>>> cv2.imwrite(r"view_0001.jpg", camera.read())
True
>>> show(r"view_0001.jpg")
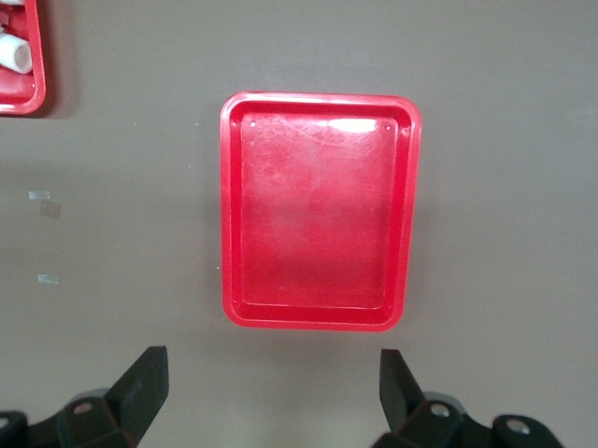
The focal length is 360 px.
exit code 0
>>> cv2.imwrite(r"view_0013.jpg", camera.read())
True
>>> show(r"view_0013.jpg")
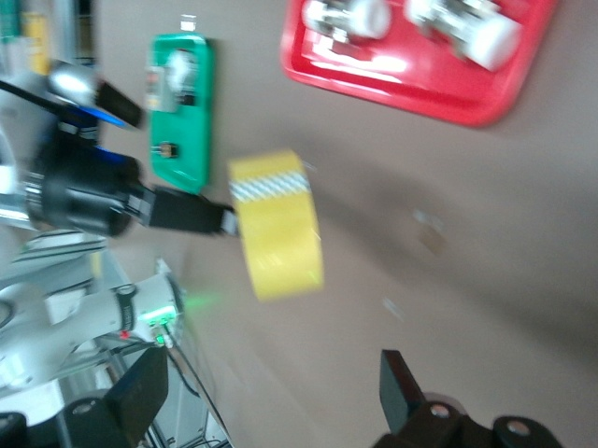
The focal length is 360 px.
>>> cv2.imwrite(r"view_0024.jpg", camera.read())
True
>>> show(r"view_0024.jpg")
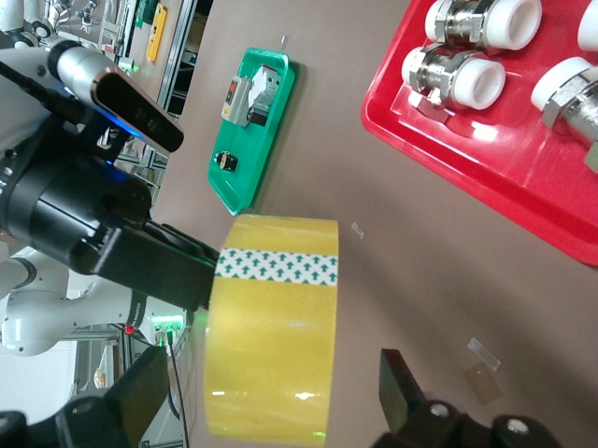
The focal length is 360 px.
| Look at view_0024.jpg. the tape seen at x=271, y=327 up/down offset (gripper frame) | Up: 2 cm |
